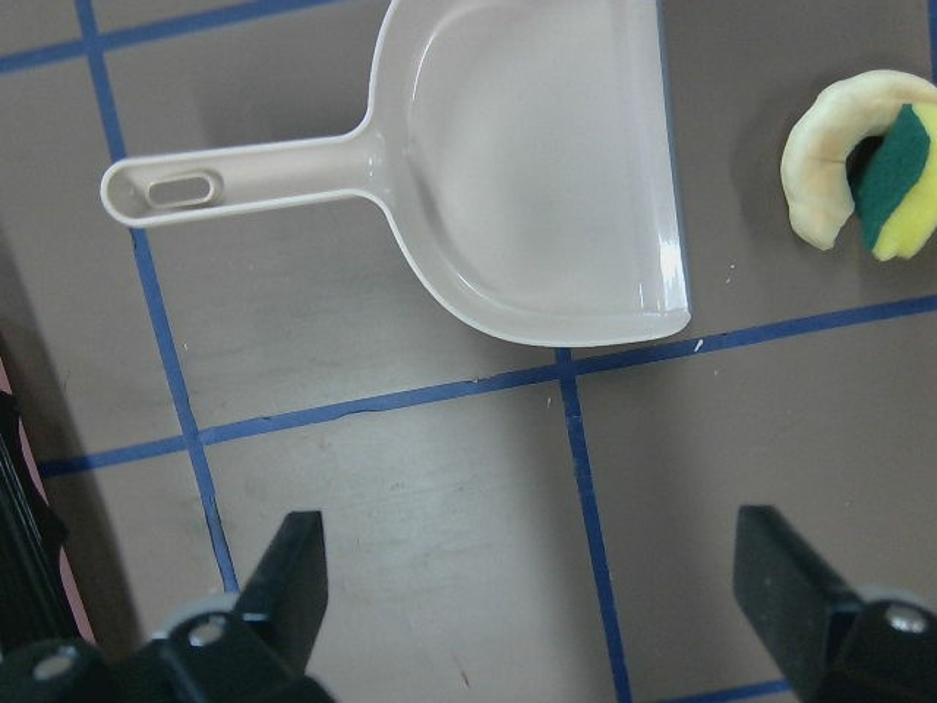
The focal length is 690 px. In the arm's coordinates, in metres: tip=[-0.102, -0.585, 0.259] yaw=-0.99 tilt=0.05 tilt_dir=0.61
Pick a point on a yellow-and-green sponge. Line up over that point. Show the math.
Yellow-and-green sponge: pixel (896, 191)
Going straight down, the gripper lands at: (509, 345)
Gap right in the image ≈ 0.198 m
Gap up in the image ≈ 0.085 m
Image right, in the arm's axes = (cos(yaw), sin(yaw)) = (cos(-0.99), sin(-0.99)) = (0.549, -0.836)
Image up, in the arm's axes = (-sin(yaw), cos(yaw)) = (0.836, 0.549)
Move = gap right × image right + gap up × image up = 0.198 × (0.549, -0.836) + 0.085 × (0.836, 0.549) = (0.180, -0.119) m
New position = tip + move = (-0.102, -0.585) + (0.180, -0.119) = (0.078, -0.704) m
Distance to move = √(0.180² + (-0.119)²) = 0.216 m
Lined up already (within 0.02 m)? 0.216 ≥ 0.02, so no
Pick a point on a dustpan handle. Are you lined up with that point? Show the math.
Dustpan handle: pixel (148, 191)
Going straight down, the gripper lands at: (509, 345)
Gap right in the image ≈ -0.171 m
Gap up in the image ≈ 0.089 m
Image right, in the arm's axes = (cos(yaw), sin(yaw)) = (cos(-0.99), sin(-0.99)) = (0.549, -0.836)
Image up, in the arm's axes = (-sin(yaw), cos(yaw)) = (0.836, 0.549)
Move = gap right × image right + gap up × image up = -0.171 × (0.549, -0.836) + 0.089 × (0.836, 0.549) = (-0.019, 0.192) m
New position = tip + move = (-0.102, -0.585) + (-0.019, 0.192) = (-0.121, -0.393) m
Distance to move = √((-0.019)² + 0.192²) = 0.193 m
Lined up (within 0.02 m)? 0.193 ≥ 0.02, so no
